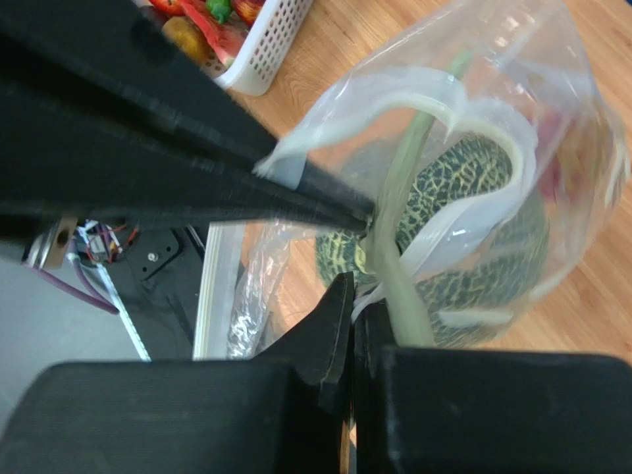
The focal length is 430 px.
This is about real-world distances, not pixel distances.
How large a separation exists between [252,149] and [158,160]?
2.3cm

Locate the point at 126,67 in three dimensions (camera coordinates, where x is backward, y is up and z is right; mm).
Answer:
(-81, 31, -35)

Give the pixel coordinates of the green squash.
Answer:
(475, 172)

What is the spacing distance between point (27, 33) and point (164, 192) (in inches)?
1.35

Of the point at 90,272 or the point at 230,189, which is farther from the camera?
the point at 90,272

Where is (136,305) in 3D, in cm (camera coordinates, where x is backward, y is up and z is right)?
(-53.1, -8.3, -21.5)

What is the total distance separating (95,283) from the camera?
1.826 feet

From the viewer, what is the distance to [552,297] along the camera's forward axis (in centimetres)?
37.0

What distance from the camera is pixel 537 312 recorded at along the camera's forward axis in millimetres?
373

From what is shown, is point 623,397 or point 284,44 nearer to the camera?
point 623,397

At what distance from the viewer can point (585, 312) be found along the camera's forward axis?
0.358m

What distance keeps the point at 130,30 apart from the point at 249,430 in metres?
0.077

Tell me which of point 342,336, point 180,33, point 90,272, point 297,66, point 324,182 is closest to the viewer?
point 342,336

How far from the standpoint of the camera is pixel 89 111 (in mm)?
81

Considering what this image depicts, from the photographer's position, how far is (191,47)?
1.537 feet

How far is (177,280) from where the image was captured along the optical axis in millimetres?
516

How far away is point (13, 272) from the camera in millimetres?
613

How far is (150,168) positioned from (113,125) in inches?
0.40
